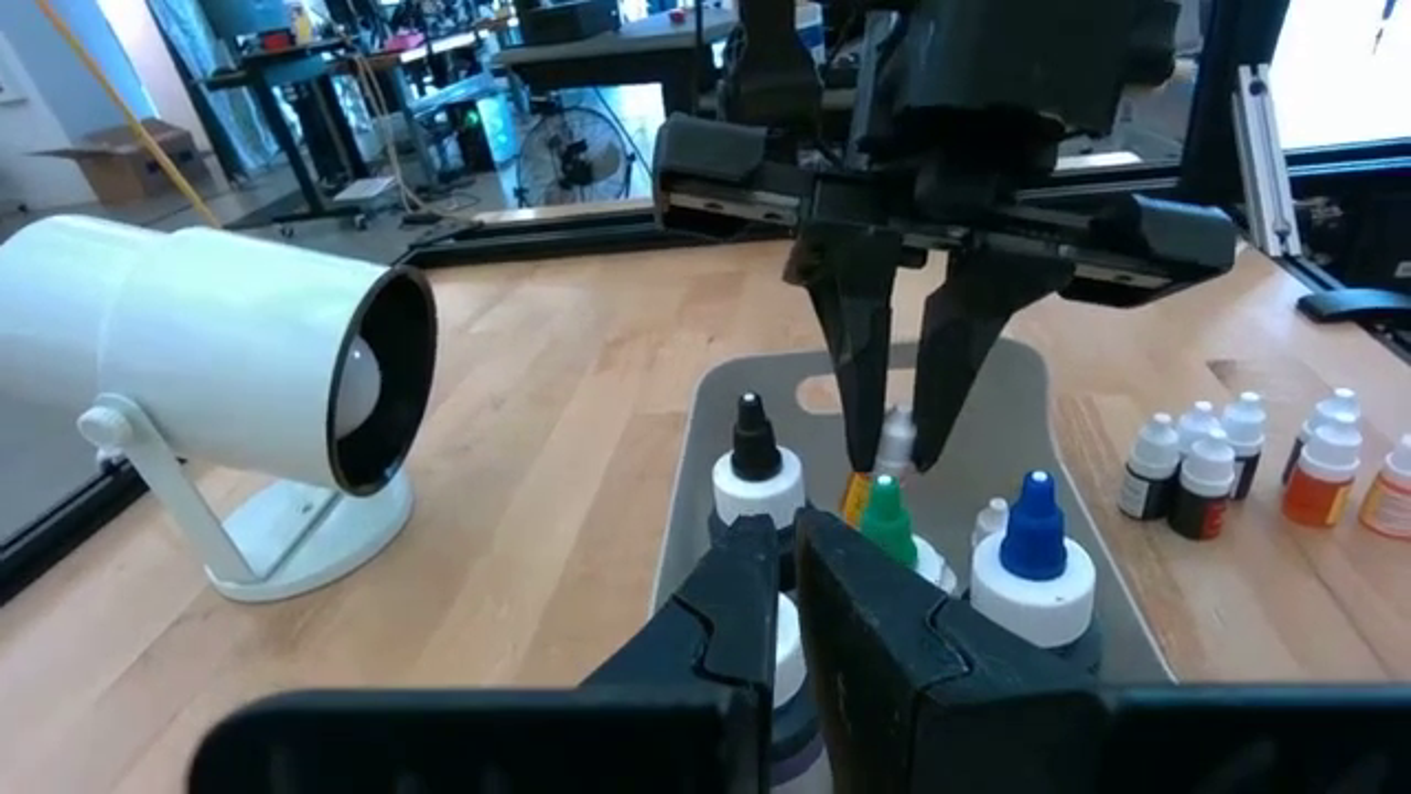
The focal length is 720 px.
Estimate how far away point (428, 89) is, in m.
4.336
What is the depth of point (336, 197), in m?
4.049
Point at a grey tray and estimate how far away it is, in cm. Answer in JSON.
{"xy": [1002, 440], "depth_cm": 31.6}
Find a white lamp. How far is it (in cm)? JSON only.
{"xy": [232, 349], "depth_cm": 27.9}
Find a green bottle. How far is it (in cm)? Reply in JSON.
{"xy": [885, 514], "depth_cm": 17.6}
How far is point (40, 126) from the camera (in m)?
4.324
